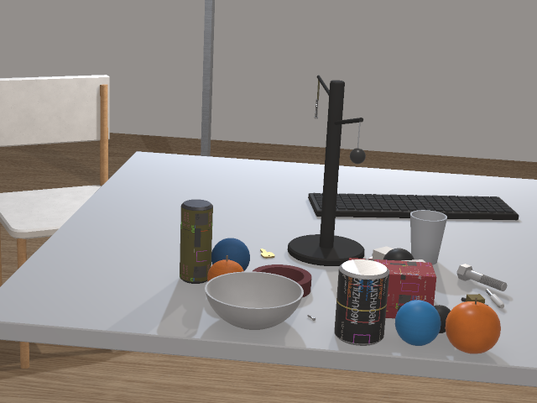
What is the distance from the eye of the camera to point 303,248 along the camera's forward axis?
5.798ft

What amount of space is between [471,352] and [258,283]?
352 millimetres

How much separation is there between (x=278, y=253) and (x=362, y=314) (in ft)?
1.346

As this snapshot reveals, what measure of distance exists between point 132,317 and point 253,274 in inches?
8.00

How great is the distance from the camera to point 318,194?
2.103m

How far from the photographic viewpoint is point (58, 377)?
2986mm

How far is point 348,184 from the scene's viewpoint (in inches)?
88.92

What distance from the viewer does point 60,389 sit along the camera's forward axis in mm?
2915

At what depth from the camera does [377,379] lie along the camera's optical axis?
10.096ft

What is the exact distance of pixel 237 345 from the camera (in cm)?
140.0

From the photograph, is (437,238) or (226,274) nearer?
(226,274)

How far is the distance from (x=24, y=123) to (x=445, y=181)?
154.4 cm

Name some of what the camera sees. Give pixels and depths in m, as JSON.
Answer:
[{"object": "keyboard", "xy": [416, 202], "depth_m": 2.076}, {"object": "ball", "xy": [232, 252], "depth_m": 1.613}]

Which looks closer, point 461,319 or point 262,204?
point 461,319

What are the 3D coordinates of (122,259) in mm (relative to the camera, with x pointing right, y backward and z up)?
(-259, -1704, -103)

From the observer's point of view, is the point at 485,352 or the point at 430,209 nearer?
the point at 485,352

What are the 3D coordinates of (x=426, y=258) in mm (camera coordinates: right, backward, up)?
(287, -1745, -103)

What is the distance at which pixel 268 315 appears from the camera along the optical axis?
4.589 ft
